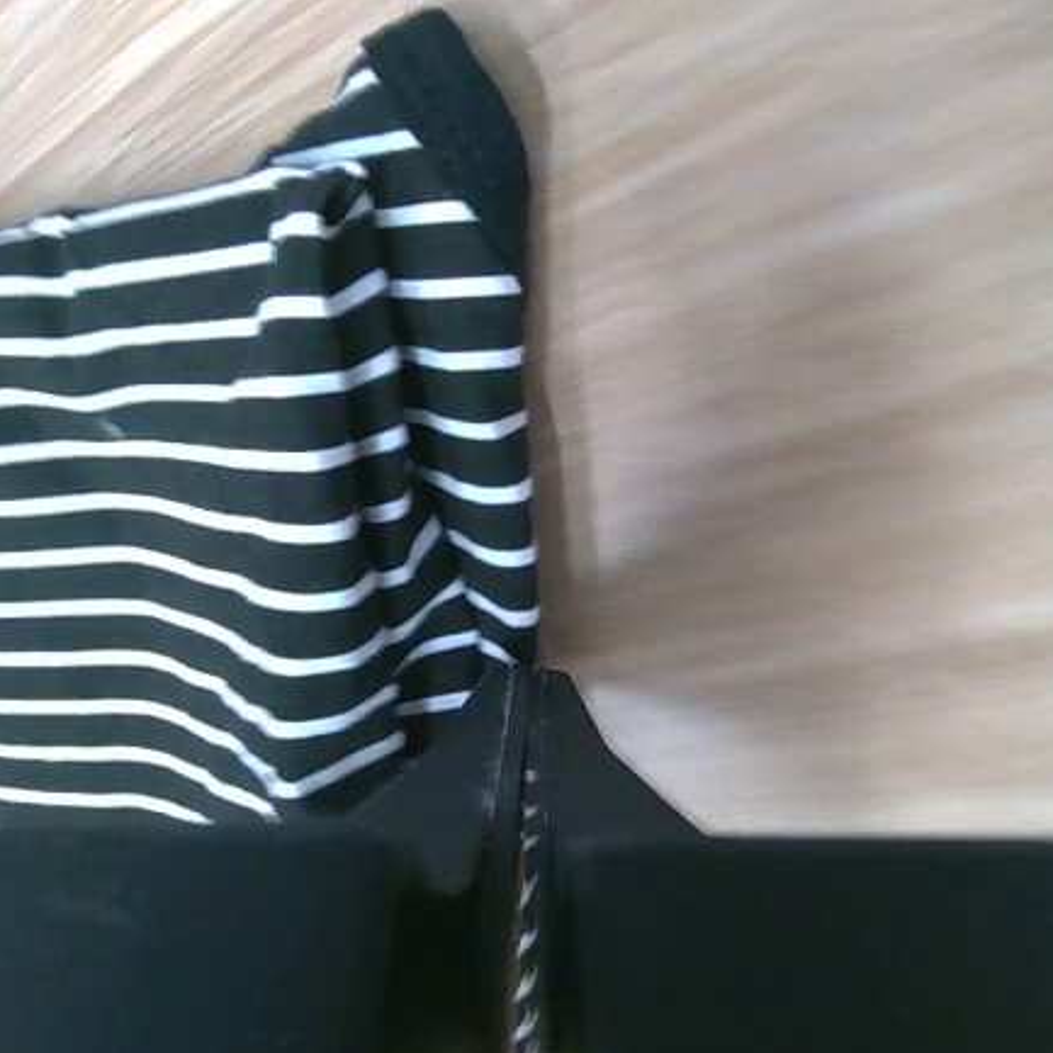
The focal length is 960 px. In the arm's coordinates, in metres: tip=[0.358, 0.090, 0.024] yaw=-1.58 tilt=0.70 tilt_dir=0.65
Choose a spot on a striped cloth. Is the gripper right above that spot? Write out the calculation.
Striped cloth: at (147, 487)
Where the gripper would land: (555, 667)
Offset right in the image ≈ -0.074 m
Offset up in the image ≈ 0.024 m
Image right, in the arm's axes = (cos(yaw), sin(yaw)) = (cos(-1.58), sin(-1.58)) = (-0.009, -1.000)
Image up, in the arm's axes = (-sin(yaw), cos(yaw)) = (1.000, -0.009)
Move = offset right · image right + offset up · image up = -0.074 · (-0.009, -1.000) + 0.024 · (1.000, -0.009) = (0.025, 0.074) m
Goal = tip + move = (0.358, 0.090) + (0.025, 0.074) = (0.383, 0.164) m
Distance to move = √(0.025² + 0.074²) = 0.078 m
Lined up (within 0.02 m)? 0.078 ≥ 0.02, so no
